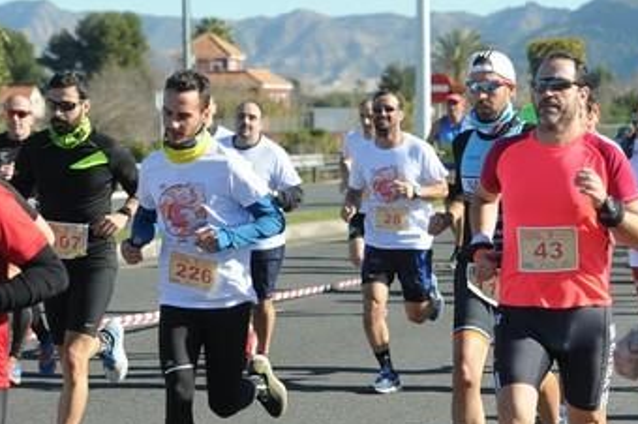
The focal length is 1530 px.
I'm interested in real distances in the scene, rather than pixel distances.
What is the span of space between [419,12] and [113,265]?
19355mm

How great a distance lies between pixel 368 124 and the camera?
39.9 ft

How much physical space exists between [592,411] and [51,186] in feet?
12.3

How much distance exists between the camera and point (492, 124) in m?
7.87

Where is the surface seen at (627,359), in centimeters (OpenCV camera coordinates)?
(86, 41, 424)

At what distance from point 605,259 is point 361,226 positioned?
20.9 ft

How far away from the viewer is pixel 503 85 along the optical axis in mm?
7768

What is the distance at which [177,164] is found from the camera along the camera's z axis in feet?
25.1

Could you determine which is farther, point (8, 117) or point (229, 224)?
point (8, 117)

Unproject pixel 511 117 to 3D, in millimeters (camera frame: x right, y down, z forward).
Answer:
(993, -490, 7888)

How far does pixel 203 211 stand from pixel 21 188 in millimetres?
1793

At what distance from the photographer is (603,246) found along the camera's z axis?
6.40 metres

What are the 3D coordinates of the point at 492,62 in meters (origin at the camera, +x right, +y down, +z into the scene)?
(0.89, -0.76, 7.82)

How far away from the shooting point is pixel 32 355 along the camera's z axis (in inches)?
523

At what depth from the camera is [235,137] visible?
1234cm

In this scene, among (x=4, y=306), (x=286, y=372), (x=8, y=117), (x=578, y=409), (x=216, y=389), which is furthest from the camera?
(x=286, y=372)

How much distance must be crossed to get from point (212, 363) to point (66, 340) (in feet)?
3.70

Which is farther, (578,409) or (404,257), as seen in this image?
(404,257)

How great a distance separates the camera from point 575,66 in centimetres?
636

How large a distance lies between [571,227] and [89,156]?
3435 millimetres

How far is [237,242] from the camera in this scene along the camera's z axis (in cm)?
741

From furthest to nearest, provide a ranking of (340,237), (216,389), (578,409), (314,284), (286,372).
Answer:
(340,237) → (314,284) → (286,372) → (216,389) → (578,409)

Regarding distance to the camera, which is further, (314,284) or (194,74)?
(314,284)
